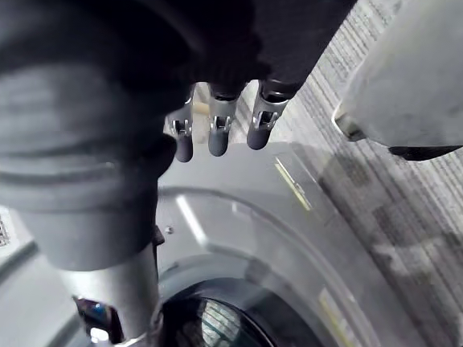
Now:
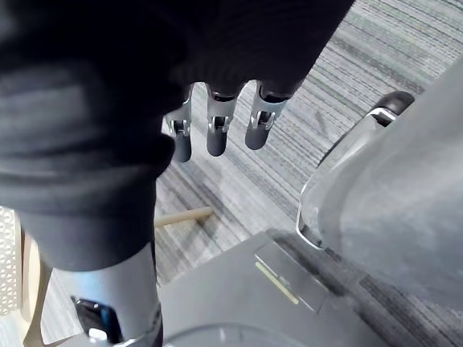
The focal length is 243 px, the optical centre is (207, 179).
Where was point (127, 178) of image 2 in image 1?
on the gripper
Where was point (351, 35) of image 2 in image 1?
out of view
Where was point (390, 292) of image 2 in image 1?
[403, 226]
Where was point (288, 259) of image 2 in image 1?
[306, 174]
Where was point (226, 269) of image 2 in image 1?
[247, 157]
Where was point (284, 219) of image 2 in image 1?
[313, 134]
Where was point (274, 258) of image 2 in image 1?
[293, 167]
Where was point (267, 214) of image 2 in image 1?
[296, 125]
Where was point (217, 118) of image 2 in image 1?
on the gripper
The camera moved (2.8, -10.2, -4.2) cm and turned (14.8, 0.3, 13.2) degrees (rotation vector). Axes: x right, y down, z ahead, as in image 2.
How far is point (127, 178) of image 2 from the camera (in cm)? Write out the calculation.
Match in image 1: it moves with the camera, so can't triangulate
Depth ≈ 5.3 cm
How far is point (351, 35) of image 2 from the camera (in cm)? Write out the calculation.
Match in image 1: out of view, so can't triangulate
Depth ≈ 45.0 cm
